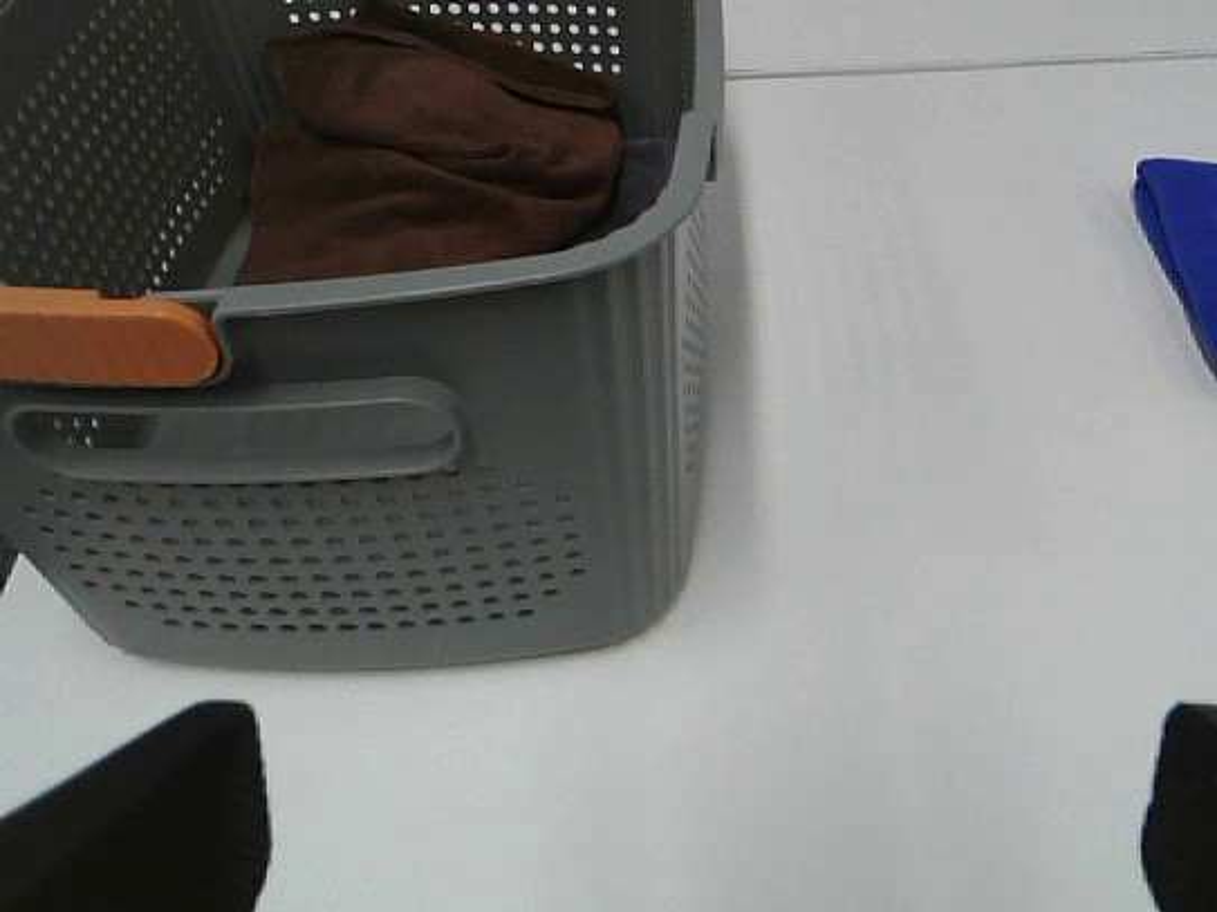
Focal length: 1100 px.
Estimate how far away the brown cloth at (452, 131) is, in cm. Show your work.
True size ≈ 17.9 cm
Endpoints: (254, 148), (621, 117)
Size in the image = √((621 - 254)² + (148 - 117)²) = 368 px
Distance = focal length × true size / size in the image = 1100 × 17.9 / 368 = 53.5 cm
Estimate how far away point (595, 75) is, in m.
0.544
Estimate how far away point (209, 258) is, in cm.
52.7
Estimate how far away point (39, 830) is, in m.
0.088
